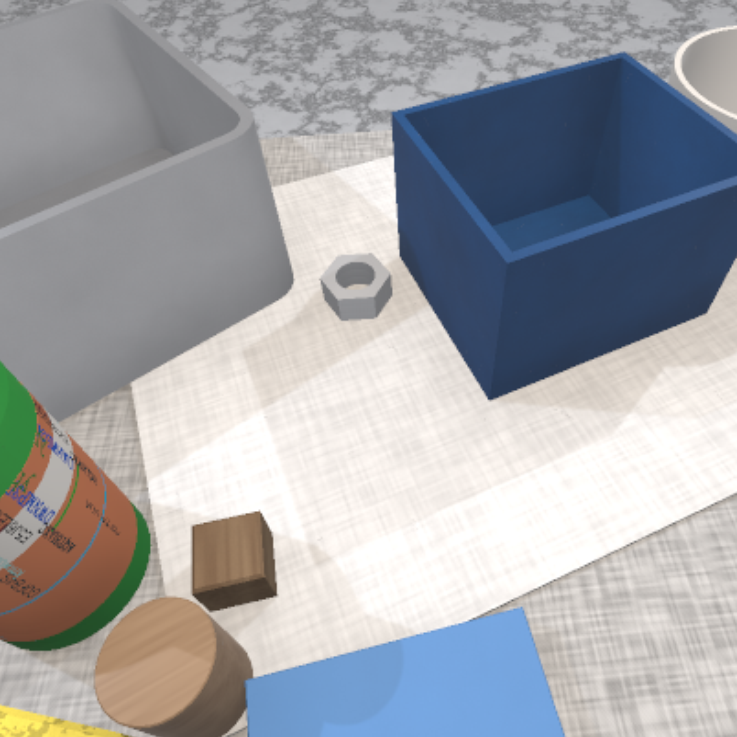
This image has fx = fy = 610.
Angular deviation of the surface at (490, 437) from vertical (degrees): 90
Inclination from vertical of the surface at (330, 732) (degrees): 90
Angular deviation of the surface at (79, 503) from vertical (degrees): 0
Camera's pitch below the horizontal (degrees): 54
